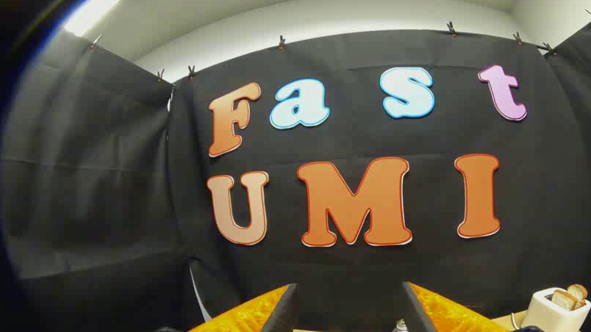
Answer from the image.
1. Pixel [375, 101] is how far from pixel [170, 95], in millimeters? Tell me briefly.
From pixel [170, 95] to pixel [375, 101] it is 1140 mm.
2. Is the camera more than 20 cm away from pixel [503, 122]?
yes
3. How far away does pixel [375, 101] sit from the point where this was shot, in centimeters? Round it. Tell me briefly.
Pixel [375, 101] lies at roughly 75 cm from the camera.
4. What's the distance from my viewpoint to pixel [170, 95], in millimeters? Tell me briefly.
Looking through the camera, pixel [170, 95] is about 1204 mm away.
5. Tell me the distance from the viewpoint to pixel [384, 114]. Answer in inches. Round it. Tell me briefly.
Looking through the camera, pixel [384, 114] is about 29 in away.
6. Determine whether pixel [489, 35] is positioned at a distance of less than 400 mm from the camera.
no
